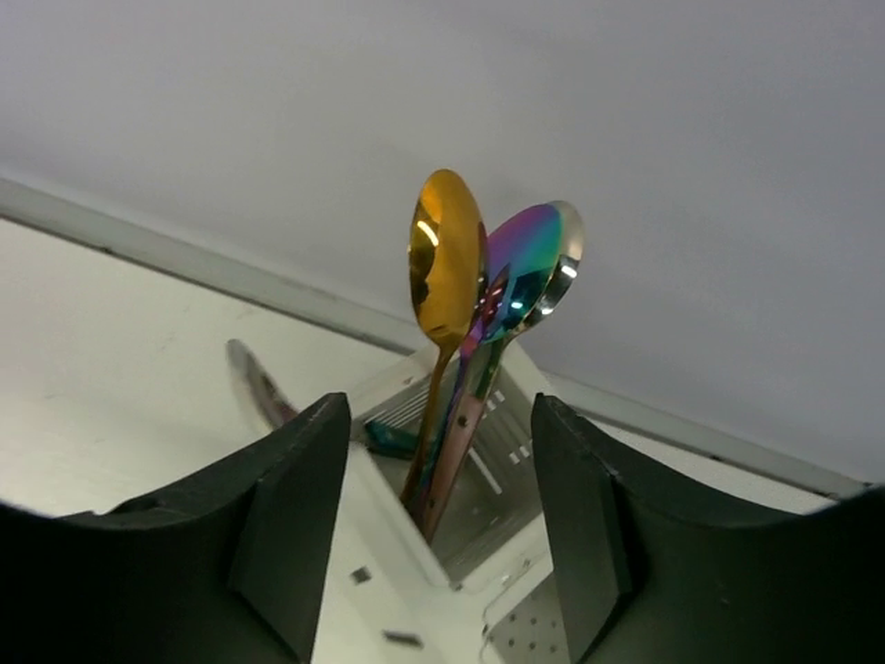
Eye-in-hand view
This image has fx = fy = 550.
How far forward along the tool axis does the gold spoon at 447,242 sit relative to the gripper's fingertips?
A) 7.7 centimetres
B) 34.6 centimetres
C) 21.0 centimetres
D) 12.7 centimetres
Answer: A) 7.7 centimetres
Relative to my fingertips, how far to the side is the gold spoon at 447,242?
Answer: 0.3 centimetres right
